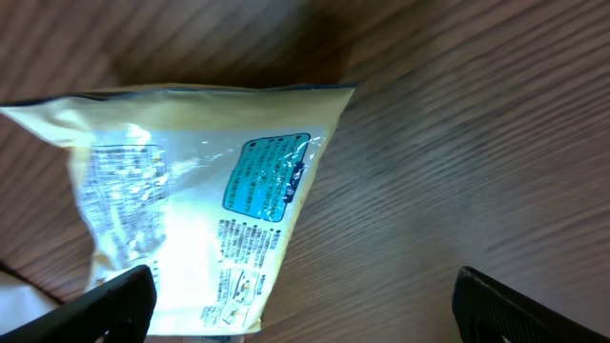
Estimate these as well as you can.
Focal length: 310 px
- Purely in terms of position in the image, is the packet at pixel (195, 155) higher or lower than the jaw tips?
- Higher.
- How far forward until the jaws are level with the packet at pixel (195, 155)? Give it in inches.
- 2 in.
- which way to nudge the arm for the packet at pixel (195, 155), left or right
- Left.
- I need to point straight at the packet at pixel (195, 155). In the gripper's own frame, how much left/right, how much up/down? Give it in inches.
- Left 2 in, up 1 in.
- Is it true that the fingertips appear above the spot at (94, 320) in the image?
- Yes.
